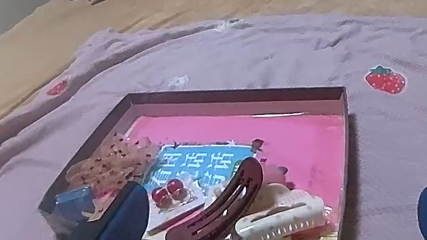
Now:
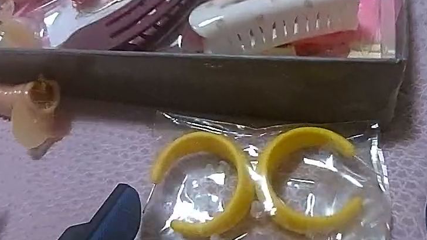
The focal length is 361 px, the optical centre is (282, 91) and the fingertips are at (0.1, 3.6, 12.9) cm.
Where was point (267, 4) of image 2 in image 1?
[274, 220]
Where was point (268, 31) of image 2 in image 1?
[276, 232]
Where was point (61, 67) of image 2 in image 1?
out of view
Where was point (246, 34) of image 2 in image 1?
[264, 234]
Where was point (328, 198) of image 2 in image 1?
out of view
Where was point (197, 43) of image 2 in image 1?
[240, 238]
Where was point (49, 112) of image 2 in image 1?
out of view
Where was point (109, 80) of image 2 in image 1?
out of view
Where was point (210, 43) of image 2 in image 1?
[246, 239]
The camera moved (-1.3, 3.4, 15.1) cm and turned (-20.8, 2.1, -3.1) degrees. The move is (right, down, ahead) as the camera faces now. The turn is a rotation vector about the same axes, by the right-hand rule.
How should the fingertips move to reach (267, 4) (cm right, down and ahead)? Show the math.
Match in image 1: (274, 220)
Lens distortion: too large to triangulate
Depth: about 14.4 cm
Right of the camera = (x - centre x) * depth / focal length = (267 - 282) * 14.4 / 361 = -0.6 cm
Down from the camera = (y - centre y) * depth / focal length = (4 - 91) * 14.4 / 361 = -3.5 cm
From the fingertips = (right, down, depth) - fingertips = (-0.6, -3.5, 14.4) - (0.1, 3.6, 12.9) = (-0.7, -7.1, 1.5) cm
Between the fingers? no
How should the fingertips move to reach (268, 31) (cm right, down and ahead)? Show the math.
Match in image 1: (276, 232)
Lens distortion: too large to triangulate
Depth: about 15.1 cm
Right of the camera = (x - centre x) * depth / focal length = (268 - 282) * 15.1 / 361 = -0.6 cm
Down from the camera = (y - centre y) * depth / focal length = (31 - 91) * 15.1 / 361 = -2.5 cm
From the fingertips = (right, down, depth) - fingertips = (-0.6, -2.5, 15.1) - (0.1, 3.6, 12.9) = (-0.7, -6.1, 2.2) cm
Between the fingers? no
